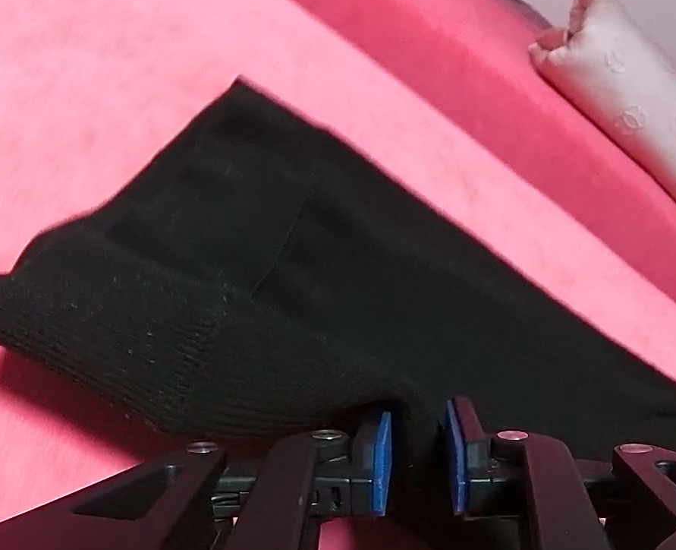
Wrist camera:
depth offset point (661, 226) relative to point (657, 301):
40.4 centimeters
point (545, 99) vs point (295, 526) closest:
point (295, 526)
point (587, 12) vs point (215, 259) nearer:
point (215, 259)
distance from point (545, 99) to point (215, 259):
83.9 centimeters
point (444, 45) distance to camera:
84.7 centimeters
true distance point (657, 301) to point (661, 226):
49.9 centimeters
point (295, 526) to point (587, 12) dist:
110.0 centimeters
